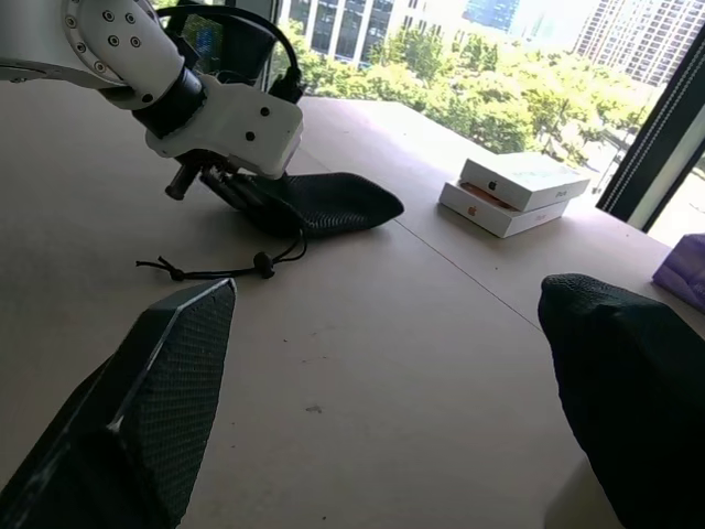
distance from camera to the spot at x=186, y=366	0.072 m
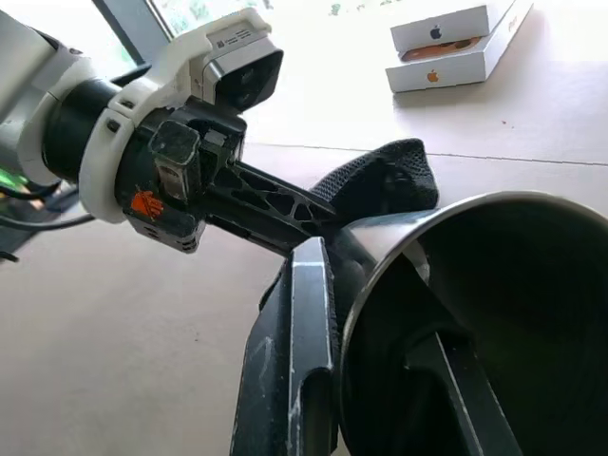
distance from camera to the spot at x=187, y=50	0.148 m
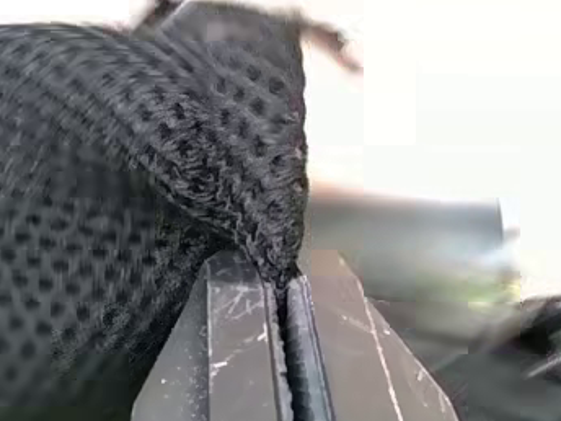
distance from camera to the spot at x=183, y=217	0.084 m
